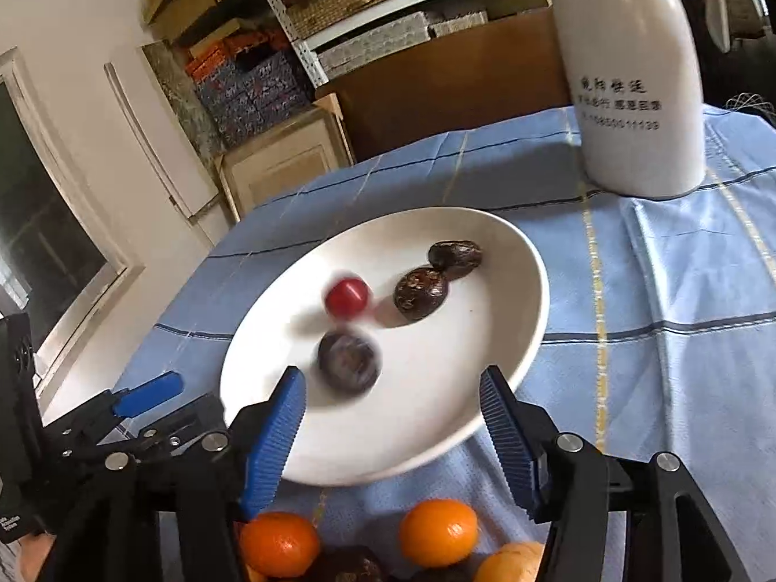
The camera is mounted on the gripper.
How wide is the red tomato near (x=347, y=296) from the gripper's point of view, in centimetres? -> My estimate is 3.9 cm.
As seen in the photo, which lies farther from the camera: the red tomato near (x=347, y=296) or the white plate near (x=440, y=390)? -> Looks like the red tomato.
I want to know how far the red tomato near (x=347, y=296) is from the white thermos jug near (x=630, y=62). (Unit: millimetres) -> I'd say 300 mm.
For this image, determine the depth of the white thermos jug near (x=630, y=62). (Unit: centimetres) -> 19.4 cm.
